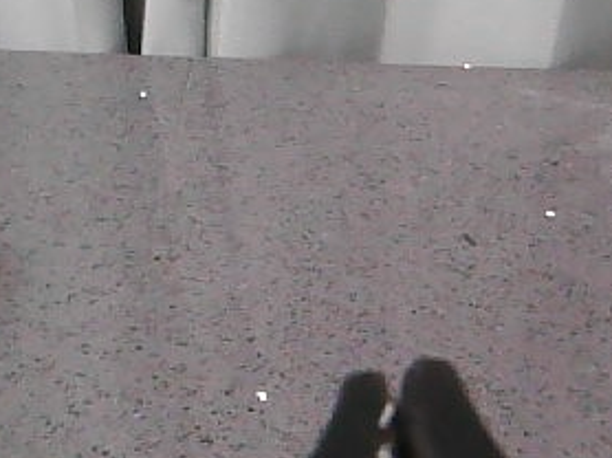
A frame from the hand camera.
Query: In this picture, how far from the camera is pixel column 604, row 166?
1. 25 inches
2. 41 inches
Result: 1. 25 inches
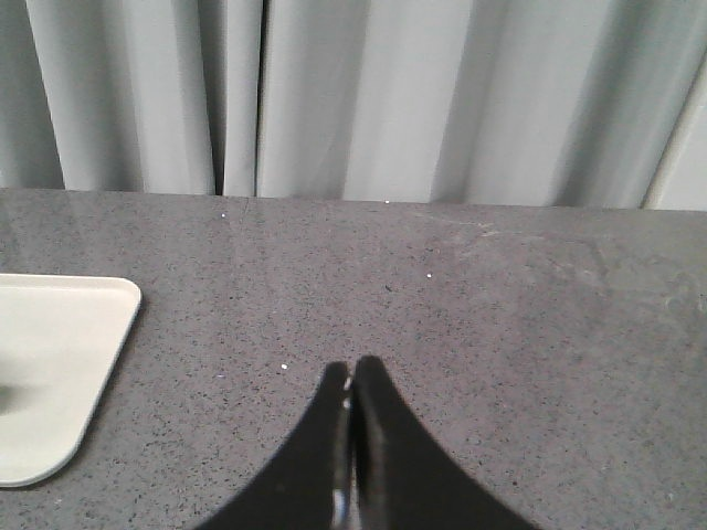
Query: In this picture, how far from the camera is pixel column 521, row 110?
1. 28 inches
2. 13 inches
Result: 1. 28 inches
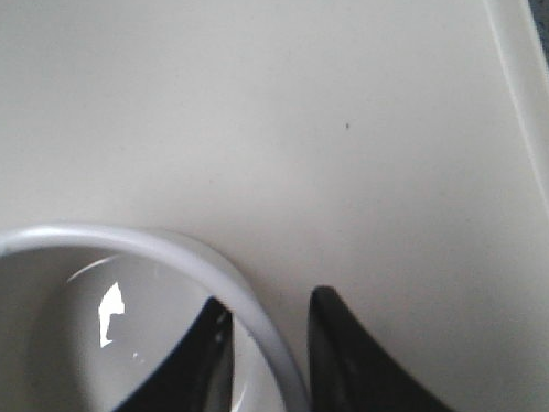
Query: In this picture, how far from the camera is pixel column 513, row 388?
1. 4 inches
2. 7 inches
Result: 2. 7 inches
